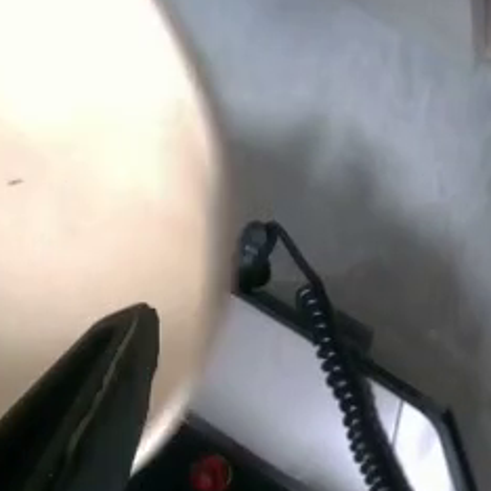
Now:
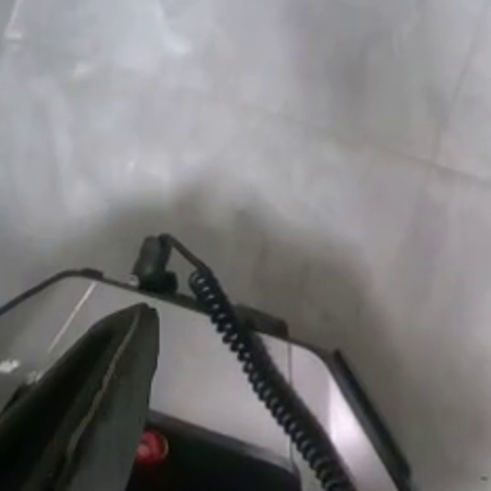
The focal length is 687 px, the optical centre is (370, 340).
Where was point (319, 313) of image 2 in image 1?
[407, 323]
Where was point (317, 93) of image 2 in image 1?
[462, 71]
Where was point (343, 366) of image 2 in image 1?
[452, 430]
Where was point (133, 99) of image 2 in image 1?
[247, 28]
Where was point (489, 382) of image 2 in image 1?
out of view
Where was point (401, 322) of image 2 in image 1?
out of view
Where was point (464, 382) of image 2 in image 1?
out of view
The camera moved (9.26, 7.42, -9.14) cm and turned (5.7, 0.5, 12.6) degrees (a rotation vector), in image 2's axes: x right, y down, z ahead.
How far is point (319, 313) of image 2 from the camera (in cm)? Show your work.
In image 1: (407, 323)
Lens distortion: small
Without the rotation = (407, 323) rotated by (-5.7, -0.5, -12.6) degrees = (404, 384)
Disparity in x = 404 - 319 = 85 px
Pixels from centre = 404 - 370 = 34 px
Depth = (focal length * move right - pixels from centre * move ahead) / disparity = (687 * 9.26 - 34 * (-9.14)) / 85 = (6361.62 - (-310.76)) / 85 = 6672.38 / 85 = 78.5 cm
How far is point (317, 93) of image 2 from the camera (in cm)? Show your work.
In image 1: (462, 71)
Lens distortion: small
Without the rotation = (462, 71) rotated by (-5.7, -0.5, -12.6) degrees = (401, 135)
Disparity in x = 401 - 317 = 84 px
Pixels from centre = 401 - 370 = 31 px
Depth = (focal length * move right - pixels from centre * move ahead) / disparity = (687 * 9.26 - 31 * (-9.14)) / 84 = (6361.62 - (-283.34)) / 84 = 6644.96 / 84 = 79.1 cm
